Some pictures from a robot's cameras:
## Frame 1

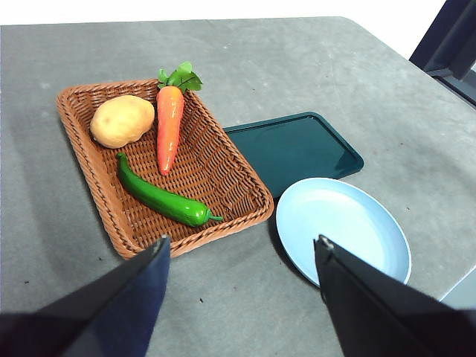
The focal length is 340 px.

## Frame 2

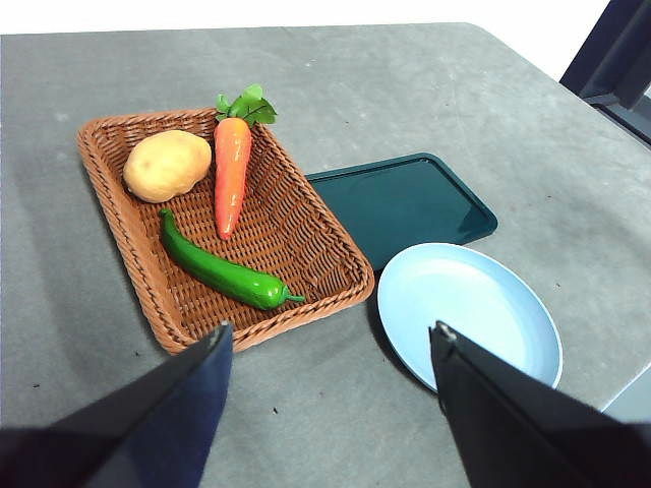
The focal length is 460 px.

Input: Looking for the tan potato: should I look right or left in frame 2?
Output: left
